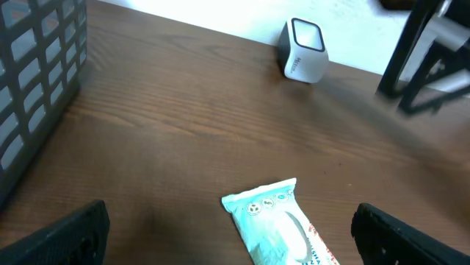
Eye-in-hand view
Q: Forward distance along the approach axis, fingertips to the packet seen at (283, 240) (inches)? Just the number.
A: 3
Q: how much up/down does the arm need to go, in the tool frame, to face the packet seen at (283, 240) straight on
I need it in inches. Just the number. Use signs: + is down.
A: 4
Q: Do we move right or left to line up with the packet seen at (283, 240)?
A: right
